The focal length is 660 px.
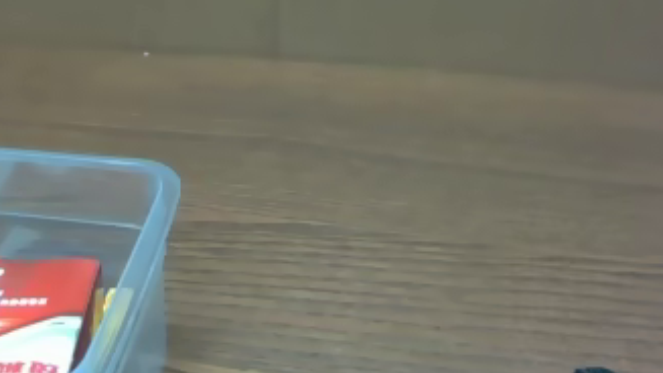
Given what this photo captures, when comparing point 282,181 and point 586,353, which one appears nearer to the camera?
point 586,353

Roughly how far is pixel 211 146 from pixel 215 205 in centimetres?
7.3

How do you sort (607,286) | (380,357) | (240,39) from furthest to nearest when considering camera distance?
(240,39) > (607,286) > (380,357)

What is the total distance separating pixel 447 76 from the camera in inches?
24.04

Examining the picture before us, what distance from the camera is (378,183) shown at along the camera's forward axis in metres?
0.457

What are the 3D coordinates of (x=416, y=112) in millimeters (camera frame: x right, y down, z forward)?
(66, -60, 547)

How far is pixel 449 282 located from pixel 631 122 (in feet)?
0.861

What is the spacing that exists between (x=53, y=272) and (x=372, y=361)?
15.7cm

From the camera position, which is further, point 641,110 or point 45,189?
point 641,110

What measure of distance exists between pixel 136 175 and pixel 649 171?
372 mm

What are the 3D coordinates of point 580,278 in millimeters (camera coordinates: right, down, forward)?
(136, 51, 390)

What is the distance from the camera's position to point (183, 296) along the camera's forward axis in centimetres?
35.3

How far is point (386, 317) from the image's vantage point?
0.353m

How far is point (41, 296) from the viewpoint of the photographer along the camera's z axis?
0.829ft

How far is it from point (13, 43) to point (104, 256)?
437 millimetres

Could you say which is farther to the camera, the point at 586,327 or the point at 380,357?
the point at 586,327

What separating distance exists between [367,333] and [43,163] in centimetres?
18.0

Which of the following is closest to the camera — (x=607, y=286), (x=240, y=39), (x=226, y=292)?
(x=226, y=292)

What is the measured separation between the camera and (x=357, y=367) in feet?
1.059

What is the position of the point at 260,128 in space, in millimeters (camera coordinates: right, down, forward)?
(-57, -45, 510)

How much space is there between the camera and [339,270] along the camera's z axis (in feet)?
1.249

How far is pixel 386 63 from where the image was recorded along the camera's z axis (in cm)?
61.7

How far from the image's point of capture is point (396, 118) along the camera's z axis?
53.5 centimetres
